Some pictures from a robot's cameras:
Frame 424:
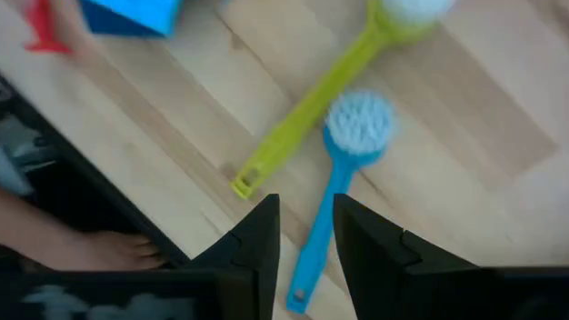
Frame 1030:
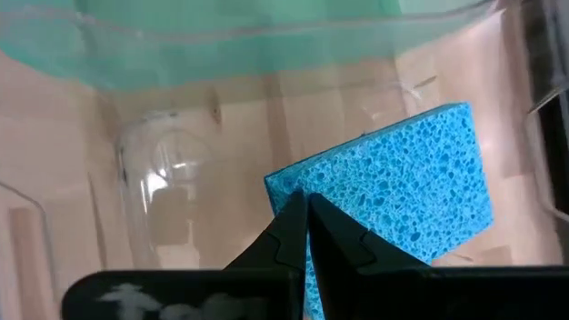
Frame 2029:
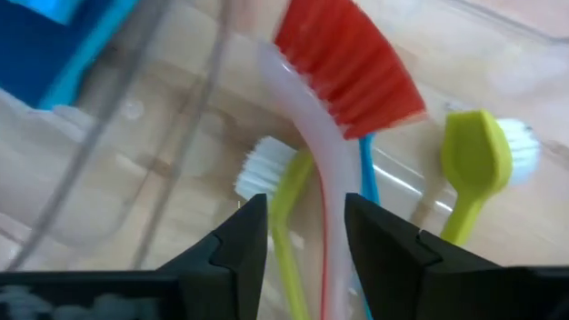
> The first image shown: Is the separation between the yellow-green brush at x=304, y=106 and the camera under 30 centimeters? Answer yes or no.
Yes.
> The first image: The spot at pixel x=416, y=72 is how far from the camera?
Around 17.6 centimeters.
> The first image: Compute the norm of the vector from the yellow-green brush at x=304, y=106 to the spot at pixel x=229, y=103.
Around 6.2 centimeters.
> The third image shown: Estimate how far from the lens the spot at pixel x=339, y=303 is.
Around 17.2 centimeters.
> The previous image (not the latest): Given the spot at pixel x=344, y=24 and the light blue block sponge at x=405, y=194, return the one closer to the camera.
The light blue block sponge at x=405, y=194.
